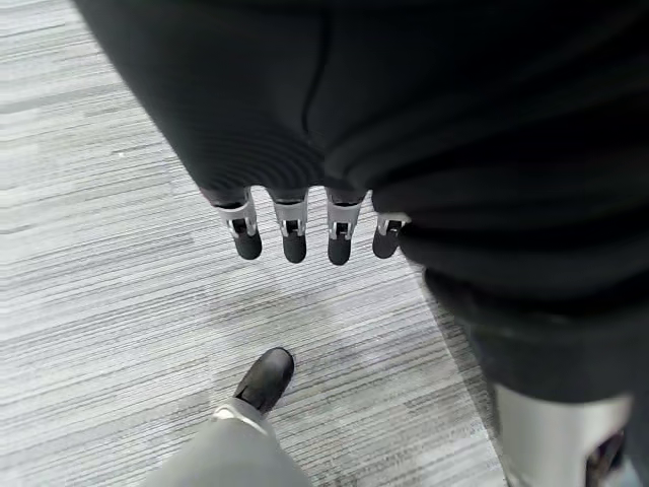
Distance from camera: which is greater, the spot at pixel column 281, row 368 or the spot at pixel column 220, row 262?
spot at pixel column 220, row 262
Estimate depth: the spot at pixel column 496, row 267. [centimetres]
6.7
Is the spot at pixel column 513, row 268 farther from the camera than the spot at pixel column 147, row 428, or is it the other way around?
spot at pixel column 147, row 428
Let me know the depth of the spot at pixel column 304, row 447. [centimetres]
56.3
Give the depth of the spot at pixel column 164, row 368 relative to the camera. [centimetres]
56.4
